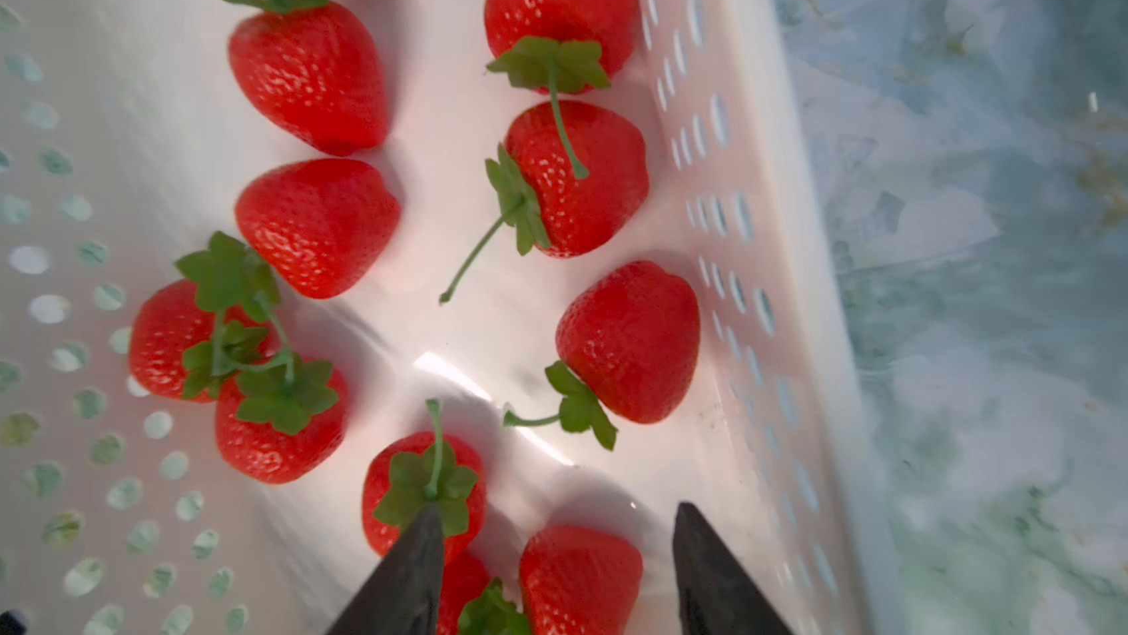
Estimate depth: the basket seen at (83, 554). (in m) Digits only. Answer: 0.137
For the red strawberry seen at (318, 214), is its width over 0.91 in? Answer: Yep
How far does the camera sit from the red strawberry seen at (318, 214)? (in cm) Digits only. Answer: 12.8
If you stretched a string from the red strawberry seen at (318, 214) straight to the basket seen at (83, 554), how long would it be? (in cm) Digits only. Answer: 12.4
